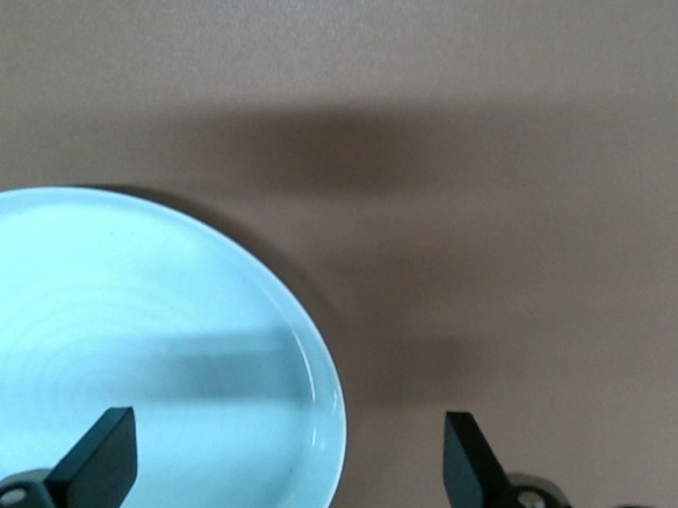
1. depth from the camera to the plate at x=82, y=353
The depth is 20.1 cm.
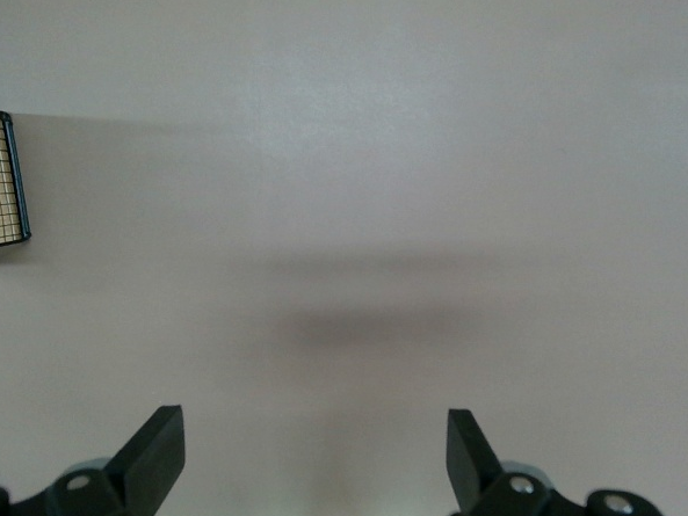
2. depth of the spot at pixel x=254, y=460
The depth is 62.9 cm.
